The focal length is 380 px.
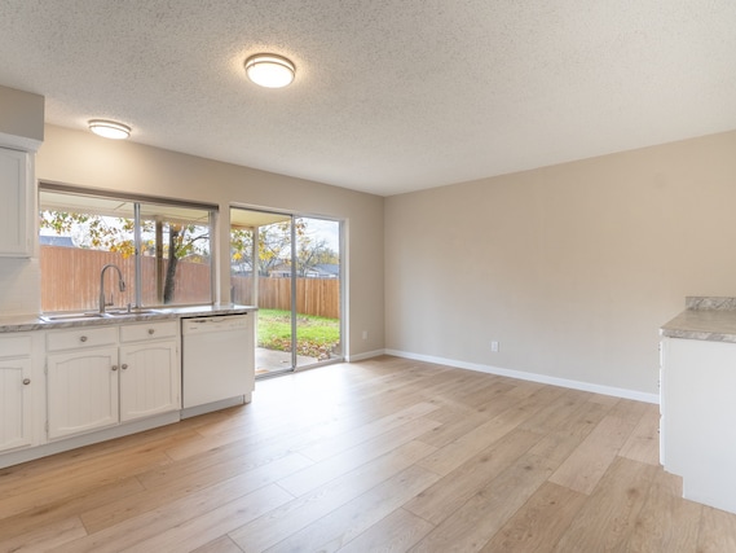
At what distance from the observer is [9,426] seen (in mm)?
2340

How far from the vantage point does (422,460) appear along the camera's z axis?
258cm

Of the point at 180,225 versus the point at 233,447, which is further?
the point at 180,225

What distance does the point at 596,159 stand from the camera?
4036mm

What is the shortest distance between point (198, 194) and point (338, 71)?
225cm

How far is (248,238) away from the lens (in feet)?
14.7

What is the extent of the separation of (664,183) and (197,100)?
4.14 metres

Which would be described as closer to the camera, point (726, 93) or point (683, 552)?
point (683, 552)

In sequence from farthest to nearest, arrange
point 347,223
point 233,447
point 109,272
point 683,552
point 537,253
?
point 347,223 → point 537,253 → point 109,272 → point 233,447 → point 683,552

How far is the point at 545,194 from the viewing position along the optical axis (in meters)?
4.37

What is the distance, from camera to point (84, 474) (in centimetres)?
232

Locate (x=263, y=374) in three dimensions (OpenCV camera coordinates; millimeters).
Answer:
(-1274, 1189, 4525)

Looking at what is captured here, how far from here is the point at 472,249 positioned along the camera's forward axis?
4964mm

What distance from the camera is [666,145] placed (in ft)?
12.1

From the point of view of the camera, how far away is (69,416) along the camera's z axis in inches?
101

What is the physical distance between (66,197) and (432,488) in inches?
144

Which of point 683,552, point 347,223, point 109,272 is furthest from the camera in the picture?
point 347,223

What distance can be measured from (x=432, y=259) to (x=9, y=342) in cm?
446

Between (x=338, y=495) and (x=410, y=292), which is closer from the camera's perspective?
(x=338, y=495)

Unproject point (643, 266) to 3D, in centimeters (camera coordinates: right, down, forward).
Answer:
(266, -10, 379)

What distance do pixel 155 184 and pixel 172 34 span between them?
1.97 metres

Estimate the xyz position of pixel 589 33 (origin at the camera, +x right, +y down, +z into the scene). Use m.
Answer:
(1.14, -1.26, 2.02)

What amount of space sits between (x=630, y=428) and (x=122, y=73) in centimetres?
450
